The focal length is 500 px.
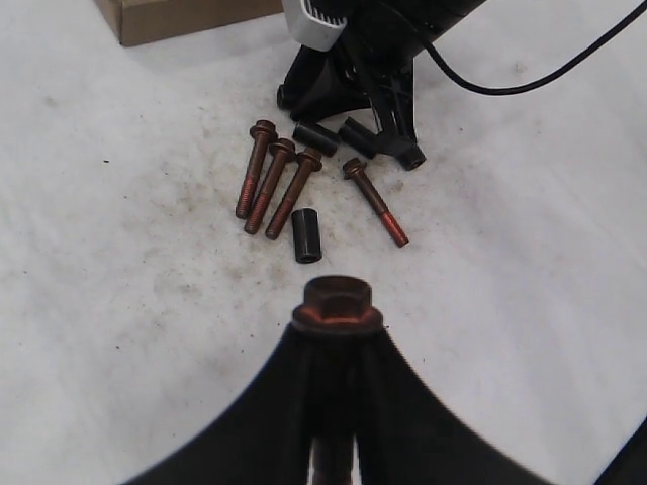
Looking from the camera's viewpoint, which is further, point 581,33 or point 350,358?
point 581,33

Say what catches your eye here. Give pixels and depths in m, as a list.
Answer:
- bolt [337, 303]: 0.105 m

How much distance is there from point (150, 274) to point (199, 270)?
29 millimetres

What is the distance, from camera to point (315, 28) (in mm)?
290

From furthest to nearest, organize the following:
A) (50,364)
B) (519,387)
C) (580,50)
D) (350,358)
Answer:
(580,50)
(519,387)
(50,364)
(350,358)

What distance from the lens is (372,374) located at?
0.091 meters

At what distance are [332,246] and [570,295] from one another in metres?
0.199

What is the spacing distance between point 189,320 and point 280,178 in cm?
11.9

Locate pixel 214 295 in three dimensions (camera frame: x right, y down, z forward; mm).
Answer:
(-67, 46, 305)

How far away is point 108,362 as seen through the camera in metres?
0.271

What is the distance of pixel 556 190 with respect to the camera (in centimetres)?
44.1

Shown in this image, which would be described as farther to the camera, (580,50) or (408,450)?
(580,50)

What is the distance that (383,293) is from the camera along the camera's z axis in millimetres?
344

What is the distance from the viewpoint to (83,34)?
35.4 cm

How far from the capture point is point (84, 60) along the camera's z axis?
346 millimetres

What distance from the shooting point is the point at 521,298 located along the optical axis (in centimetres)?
37.9

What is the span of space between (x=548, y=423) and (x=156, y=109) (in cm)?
34.3

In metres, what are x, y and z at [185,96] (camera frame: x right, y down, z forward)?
(-0.100, -0.089, 0.360)
